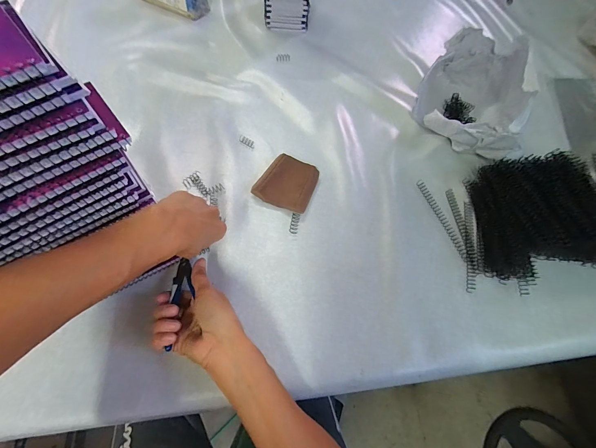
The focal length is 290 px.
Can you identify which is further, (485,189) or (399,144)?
(399,144)

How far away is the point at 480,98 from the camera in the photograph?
56.9 centimetres

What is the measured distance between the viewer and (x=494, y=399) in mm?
1100

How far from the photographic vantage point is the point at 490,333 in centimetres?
38.8

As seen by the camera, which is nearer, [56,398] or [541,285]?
[56,398]

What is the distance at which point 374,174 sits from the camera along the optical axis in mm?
495

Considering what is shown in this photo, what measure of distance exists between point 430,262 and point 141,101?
22.56 inches

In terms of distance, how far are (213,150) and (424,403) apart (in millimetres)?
1192

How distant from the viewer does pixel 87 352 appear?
341 mm

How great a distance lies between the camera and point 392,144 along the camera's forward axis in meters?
0.531

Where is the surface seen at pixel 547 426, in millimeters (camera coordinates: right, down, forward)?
(1045, 845, 1195)

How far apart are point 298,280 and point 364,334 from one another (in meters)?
0.112

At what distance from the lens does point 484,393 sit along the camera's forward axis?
111.4cm

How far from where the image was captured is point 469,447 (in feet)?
3.372

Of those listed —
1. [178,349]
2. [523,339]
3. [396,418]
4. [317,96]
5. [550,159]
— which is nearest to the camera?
[178,349]

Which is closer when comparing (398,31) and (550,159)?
(550,159)

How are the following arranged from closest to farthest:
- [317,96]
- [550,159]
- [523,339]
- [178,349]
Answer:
[178,349] < [523,339] < [550,159] < [317,96]

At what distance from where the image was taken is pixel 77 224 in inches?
9.78

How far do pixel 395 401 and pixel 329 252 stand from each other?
969 millimetres

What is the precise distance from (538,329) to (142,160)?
64.1 centimetres

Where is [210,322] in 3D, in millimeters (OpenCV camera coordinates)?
(-91, 103, 299)

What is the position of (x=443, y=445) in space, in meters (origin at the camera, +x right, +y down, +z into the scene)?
(0.526, 0.800, 1.031)

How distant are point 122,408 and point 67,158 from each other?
0.276 metres
